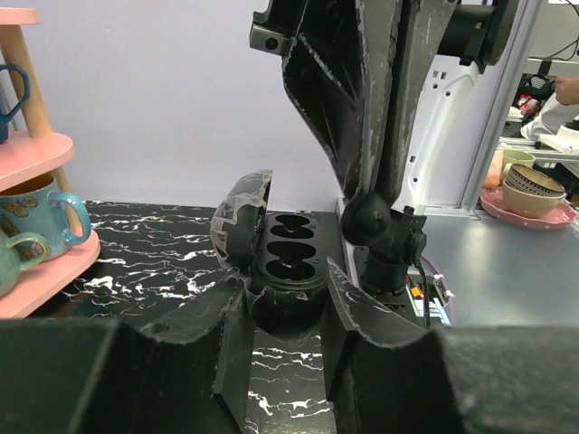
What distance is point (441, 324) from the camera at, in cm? Looks like 49.6 cm.
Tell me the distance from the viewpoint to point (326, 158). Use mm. It's 766 mm away.
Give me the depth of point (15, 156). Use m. It's 0.455 m away.
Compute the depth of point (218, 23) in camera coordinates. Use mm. It's roughly 647 mm from the lens.
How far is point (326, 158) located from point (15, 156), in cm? The distance is about 53.8 cm.
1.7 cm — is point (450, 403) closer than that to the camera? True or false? False.
